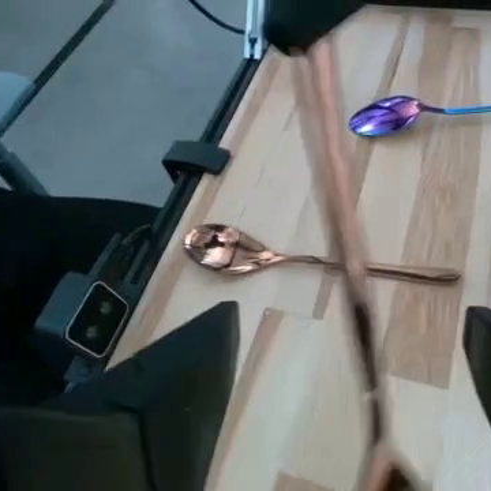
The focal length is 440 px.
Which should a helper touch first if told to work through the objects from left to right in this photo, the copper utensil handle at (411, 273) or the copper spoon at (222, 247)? The copper spoon.
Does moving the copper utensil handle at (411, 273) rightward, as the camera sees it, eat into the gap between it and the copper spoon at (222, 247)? No.
